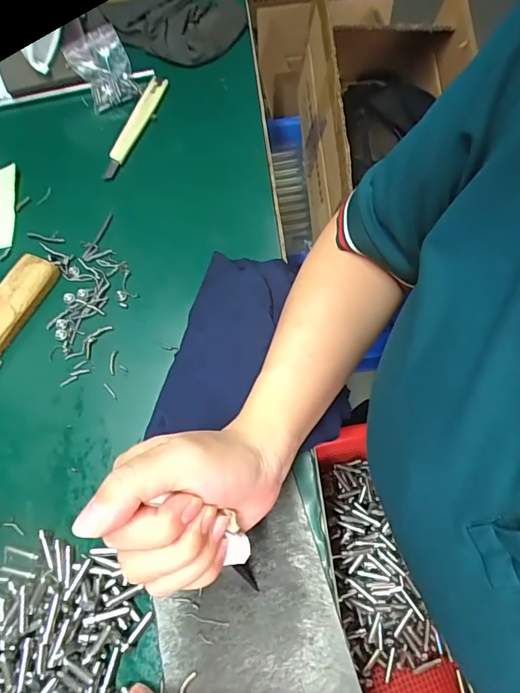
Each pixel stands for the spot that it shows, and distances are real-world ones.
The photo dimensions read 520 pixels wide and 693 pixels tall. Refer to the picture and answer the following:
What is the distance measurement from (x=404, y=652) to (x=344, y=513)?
0.120 meters

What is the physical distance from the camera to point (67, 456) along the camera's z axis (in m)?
0.336

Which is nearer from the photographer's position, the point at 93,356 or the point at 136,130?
the point at 93,356

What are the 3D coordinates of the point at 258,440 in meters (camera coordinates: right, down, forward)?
(-0.001, 0.053, 0.250)

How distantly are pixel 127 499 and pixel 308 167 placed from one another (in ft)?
2.322

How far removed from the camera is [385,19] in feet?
3.640

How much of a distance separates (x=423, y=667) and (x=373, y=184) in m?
0.393

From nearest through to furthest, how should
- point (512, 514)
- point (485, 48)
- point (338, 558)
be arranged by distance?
1. point (512, 514)
2. point (485, 48)
3. point (338, 558)

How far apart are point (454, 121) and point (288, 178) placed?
59.7 centimetres

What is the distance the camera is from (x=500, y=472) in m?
0.188

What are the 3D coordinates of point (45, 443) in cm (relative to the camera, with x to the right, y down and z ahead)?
(-16.3, 7.4, 34.1)

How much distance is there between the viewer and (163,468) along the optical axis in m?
0.203

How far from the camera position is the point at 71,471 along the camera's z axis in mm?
331

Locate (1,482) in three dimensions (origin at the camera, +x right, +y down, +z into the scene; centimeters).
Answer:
(-18.9, 10.0, 32.9)

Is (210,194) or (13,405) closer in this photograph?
(13,405)

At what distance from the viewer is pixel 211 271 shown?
14.48 inches

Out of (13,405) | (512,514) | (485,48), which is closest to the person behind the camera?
(512,514)

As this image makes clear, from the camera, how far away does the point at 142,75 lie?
513 millimetres

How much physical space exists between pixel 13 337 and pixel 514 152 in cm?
37.5

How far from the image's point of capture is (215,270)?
36.8 centimetres

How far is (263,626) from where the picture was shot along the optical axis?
0.924 feet

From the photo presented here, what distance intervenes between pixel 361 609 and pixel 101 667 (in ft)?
0.685

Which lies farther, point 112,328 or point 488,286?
point 112,328
